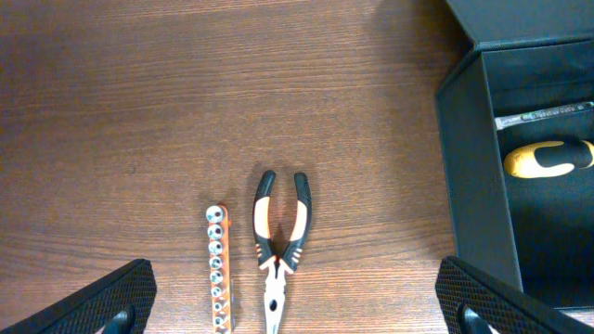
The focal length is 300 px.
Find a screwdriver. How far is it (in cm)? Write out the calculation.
Pixel: (545, 159)
Endpoints: (547, 141), (549, 176)
Size in the image = √((549 − 547)² + (176 − 141)²) = 35 px
True size ≈ 3.0 cm
Depth = focal length × true size ÷ size in the image = 300 × 3.0 ÷ 35 = 25.7 cm
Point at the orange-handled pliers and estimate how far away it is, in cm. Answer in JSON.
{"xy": [281, 263], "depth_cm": 27.0}
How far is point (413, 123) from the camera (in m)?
0.295
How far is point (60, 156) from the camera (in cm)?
32.2
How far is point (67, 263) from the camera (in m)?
0.302
